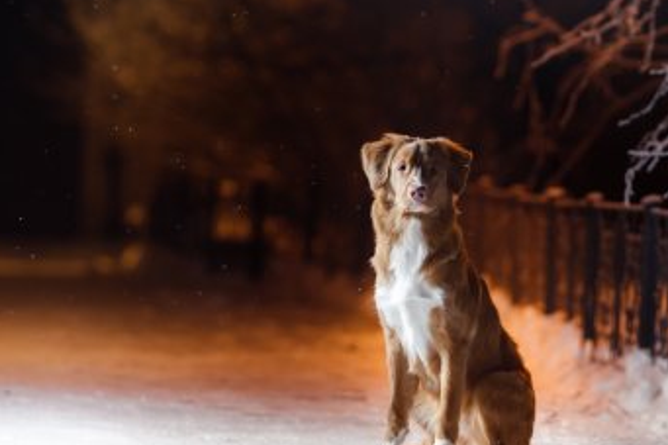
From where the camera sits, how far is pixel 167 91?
30.9 meters

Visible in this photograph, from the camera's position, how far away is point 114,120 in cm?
3655

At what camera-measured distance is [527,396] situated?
10.0 meters

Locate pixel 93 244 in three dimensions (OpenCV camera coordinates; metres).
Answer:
(-5.74, 0.51, 43.20)

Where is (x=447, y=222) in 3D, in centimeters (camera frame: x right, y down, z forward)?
(63, 0, 992)

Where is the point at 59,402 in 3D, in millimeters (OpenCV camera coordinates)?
(-2002, 1317, 13268)

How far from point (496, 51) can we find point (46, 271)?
9.09 meters

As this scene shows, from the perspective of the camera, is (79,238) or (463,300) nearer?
(463,300)

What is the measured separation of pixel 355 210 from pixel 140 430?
1553 cm

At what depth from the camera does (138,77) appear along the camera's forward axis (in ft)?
104

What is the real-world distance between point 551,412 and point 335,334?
666 centimetres

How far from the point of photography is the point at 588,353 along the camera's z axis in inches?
631

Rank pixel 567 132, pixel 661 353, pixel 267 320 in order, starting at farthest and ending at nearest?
pixel 567 132 > pixel 267 320 > pixel 661 353

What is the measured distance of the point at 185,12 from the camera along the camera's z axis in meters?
29.3

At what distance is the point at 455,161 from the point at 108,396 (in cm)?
480

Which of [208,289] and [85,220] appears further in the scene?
[85,220]

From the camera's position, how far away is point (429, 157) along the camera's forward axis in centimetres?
976

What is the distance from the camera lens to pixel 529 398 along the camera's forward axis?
10027 mm

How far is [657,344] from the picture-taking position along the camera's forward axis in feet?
49.3

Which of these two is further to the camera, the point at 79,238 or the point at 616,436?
the point at 79,238

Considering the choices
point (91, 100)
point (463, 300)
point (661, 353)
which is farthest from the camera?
point (91, 100)

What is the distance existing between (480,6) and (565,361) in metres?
11.5

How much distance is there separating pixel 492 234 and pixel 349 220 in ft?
17.0
